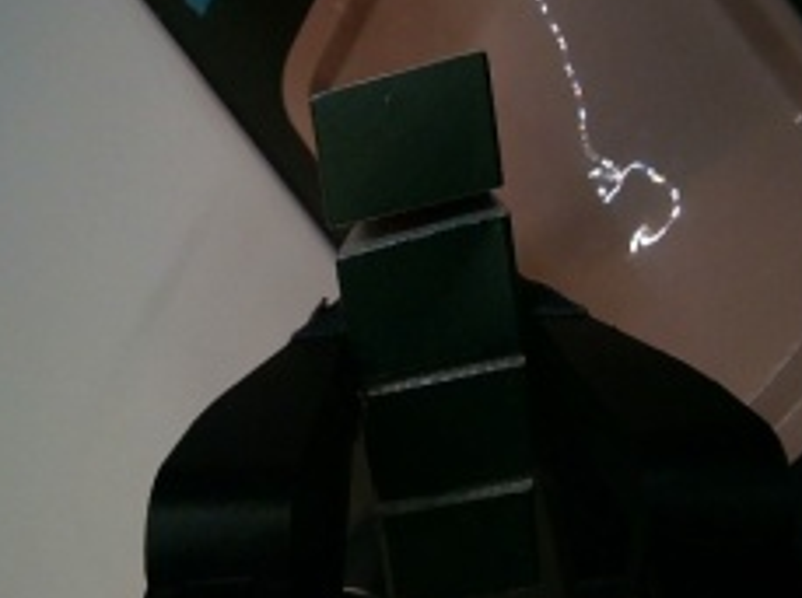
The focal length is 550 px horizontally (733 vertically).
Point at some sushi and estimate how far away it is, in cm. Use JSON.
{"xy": [415, 148], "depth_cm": 10.1}
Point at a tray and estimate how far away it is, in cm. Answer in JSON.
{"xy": [709, 8], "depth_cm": 20.7}
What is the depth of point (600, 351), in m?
0.099
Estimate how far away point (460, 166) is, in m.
0.102
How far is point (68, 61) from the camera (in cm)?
28.3
